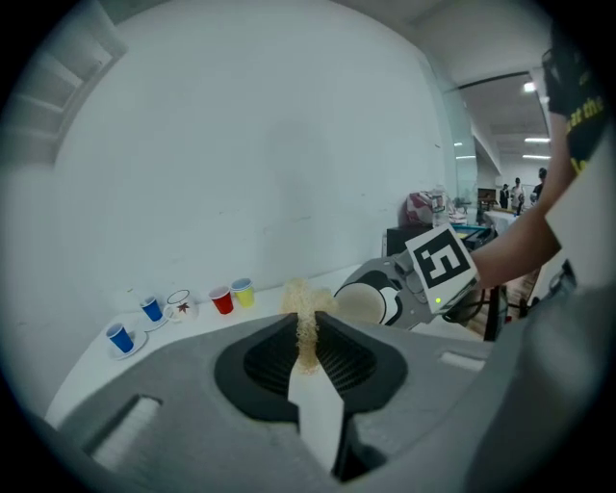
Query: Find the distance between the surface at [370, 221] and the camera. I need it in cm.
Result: 64.1 cm
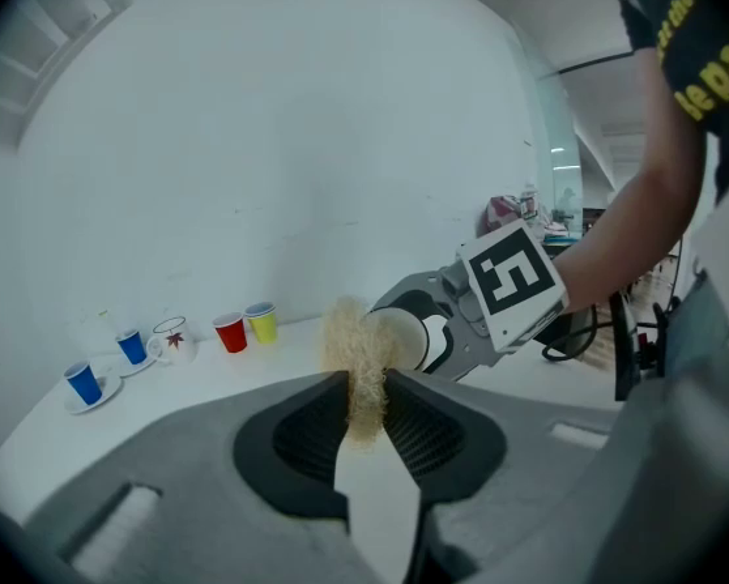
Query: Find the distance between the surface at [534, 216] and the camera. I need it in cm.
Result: 48.8 cm
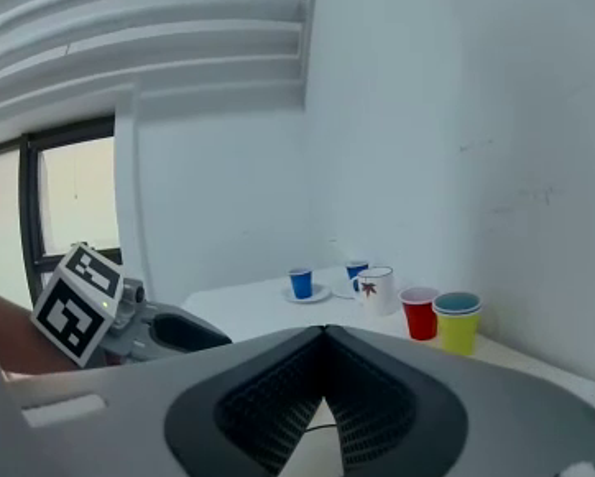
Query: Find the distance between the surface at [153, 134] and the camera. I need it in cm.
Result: 119.0 cm
